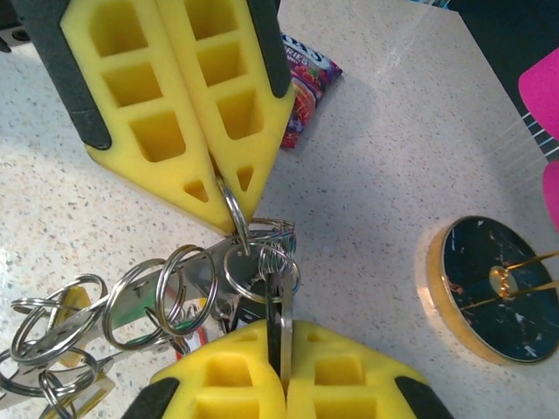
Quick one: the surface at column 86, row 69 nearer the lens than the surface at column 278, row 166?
yes
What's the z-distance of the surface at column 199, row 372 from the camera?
0.065m
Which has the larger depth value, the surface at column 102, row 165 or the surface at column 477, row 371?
the surface at column 477, row 371
